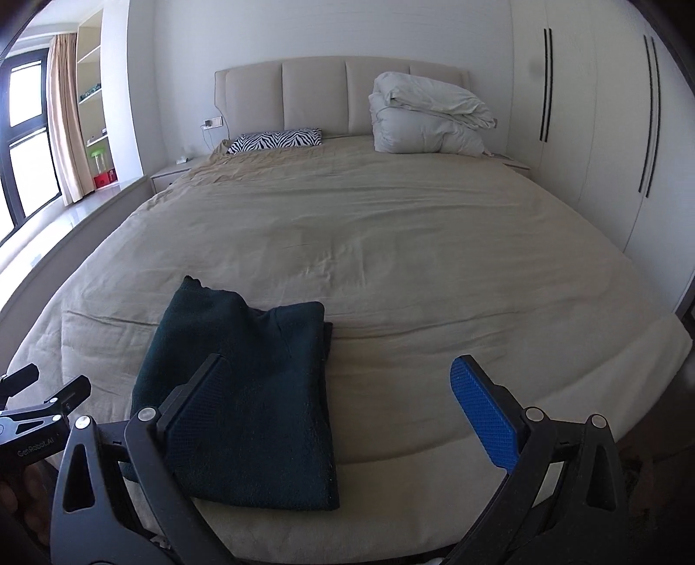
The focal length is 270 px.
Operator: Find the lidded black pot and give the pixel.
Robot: no lidded black pot in this image
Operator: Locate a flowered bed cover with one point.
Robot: flowered bed cover not found
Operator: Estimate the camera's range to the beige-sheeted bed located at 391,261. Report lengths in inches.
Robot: 20.1
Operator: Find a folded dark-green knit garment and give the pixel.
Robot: 243,404
